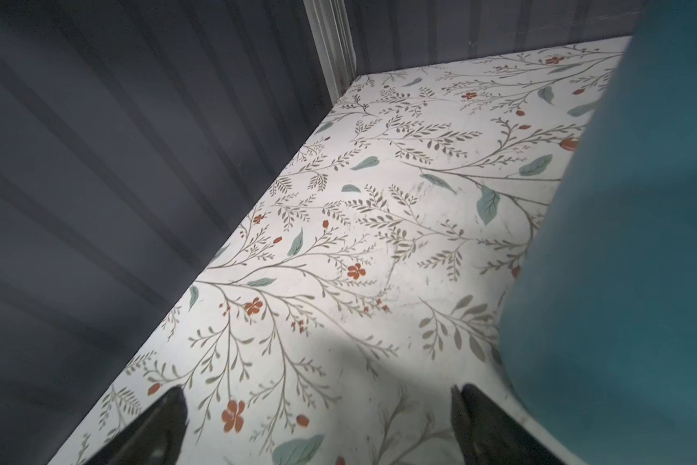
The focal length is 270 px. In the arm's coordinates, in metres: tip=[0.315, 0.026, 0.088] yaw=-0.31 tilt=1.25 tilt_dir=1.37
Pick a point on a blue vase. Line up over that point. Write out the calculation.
Blue vase: at (626, 253)
Spot straight below the gripper: (363, 447)
Gap right in the picture ≈ 0.084 m
Gap up in the picture ≈ 0.013 m
Picture right, in the arm's axes = (cos(yaw), sin(yaw)) = (cos(-0.31), sin(-0.31)) = (0.952, -0.305)
Picture up, in the arm's axes = (-sin(yaw), cos(yaw)) = (0.305, 0.952)
Move = gap right · picture right + gap up · picture up = 0.084 · (0.952, -0.305) + 0.013 · (0.305, 0.952) = (0.084, -0.013) m
Goal = tip + move = (0.315, 0.026) + (0.084, -0.013) = (0.399, 0.013) m
Distance to move = √(0.084² + (-0.013)²) = 0.085 m
Lined up before moving (within 0.02 m)? 0.085 ≥ 0.02, so no
